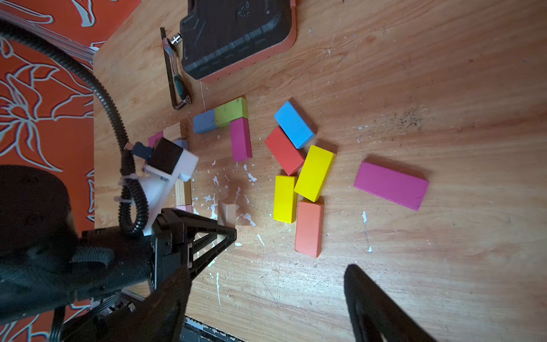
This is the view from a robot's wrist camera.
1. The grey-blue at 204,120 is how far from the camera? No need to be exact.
0.35 m
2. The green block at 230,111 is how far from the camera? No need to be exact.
0.31 m
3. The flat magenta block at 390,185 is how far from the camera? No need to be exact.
0.19 m
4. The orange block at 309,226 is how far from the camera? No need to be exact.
0.24 m
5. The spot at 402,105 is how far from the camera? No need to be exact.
0.20 m
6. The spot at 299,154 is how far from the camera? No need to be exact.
0.25 m
